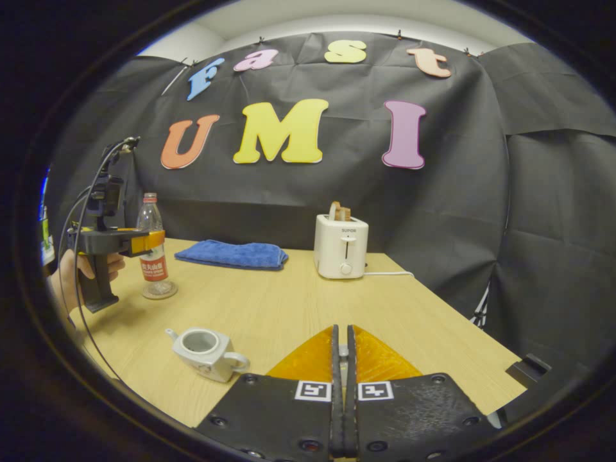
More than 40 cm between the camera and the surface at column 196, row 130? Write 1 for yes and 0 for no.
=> 1
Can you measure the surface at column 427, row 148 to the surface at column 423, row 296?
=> 60 cm
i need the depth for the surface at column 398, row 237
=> 78 cm
